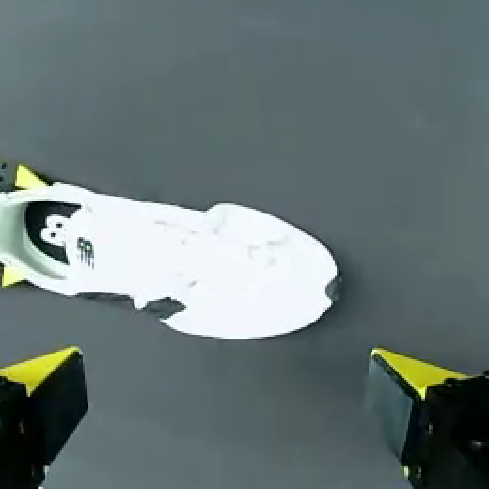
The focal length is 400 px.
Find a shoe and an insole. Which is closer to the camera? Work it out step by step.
Shoe: at (226, 271), depth ≈ 27.5 cm
Insole: at (46, 219), depth ≈ 32.3 cm
Compare the depths: 27.5 < 32.3
Closer to the camera: shoe
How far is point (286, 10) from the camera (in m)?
0.357
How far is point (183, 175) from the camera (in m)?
0.359
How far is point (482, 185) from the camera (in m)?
0.330
